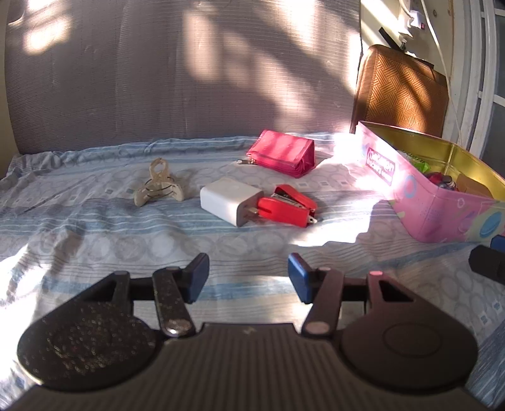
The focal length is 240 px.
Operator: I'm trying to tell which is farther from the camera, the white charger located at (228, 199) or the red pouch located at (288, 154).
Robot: the red pouch
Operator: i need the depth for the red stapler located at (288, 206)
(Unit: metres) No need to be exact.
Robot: 0.23 m
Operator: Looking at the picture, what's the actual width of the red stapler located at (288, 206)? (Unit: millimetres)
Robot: 56 mm
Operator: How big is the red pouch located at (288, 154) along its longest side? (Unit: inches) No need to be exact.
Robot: 4 in
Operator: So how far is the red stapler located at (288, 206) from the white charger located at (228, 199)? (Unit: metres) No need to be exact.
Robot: 0.06 m
